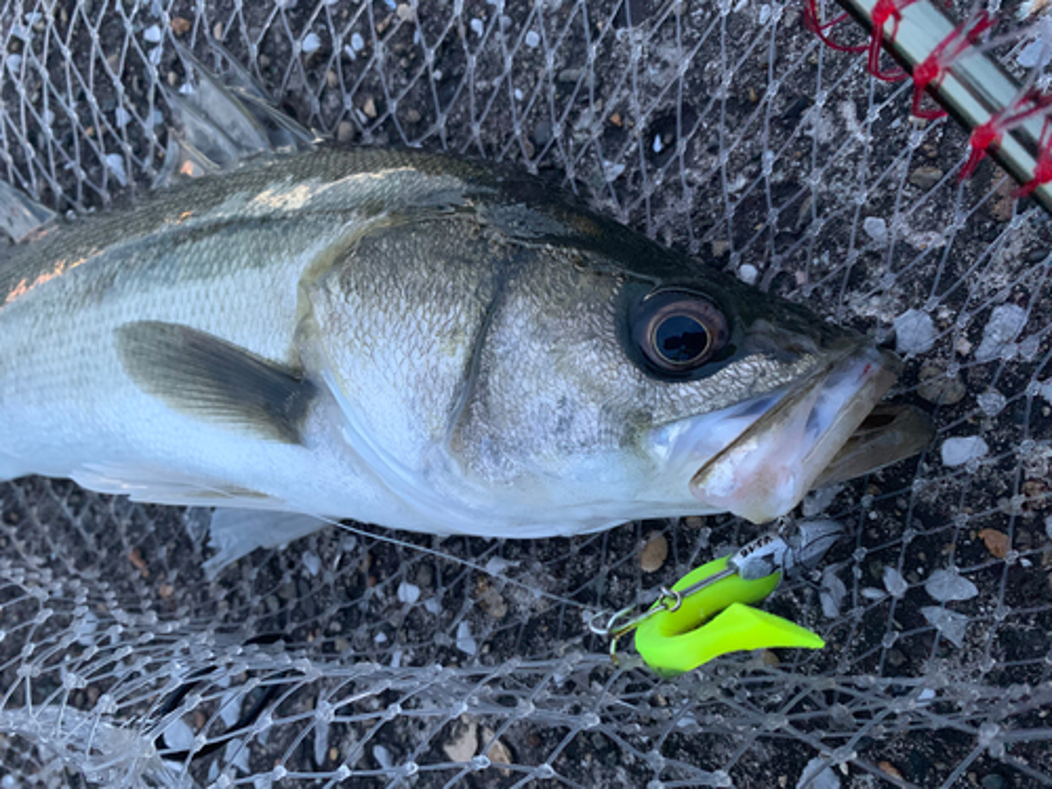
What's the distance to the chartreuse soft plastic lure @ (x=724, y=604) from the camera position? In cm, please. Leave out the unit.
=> 23.5
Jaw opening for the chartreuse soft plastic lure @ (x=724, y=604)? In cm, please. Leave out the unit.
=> 2.3
